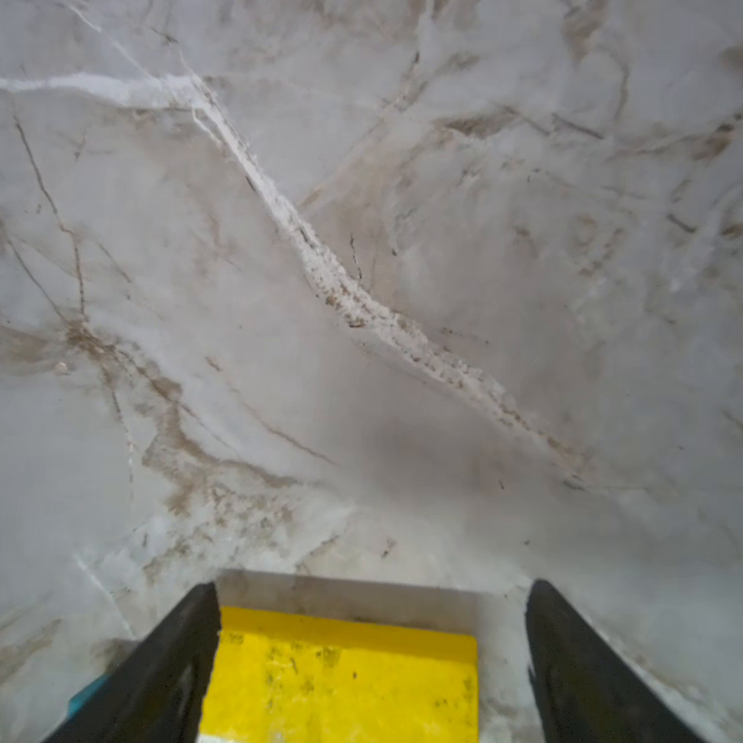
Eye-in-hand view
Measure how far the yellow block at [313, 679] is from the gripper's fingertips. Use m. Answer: 0.045m
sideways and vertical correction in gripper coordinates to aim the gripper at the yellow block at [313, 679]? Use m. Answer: 0.018m to the left, 0.040m down
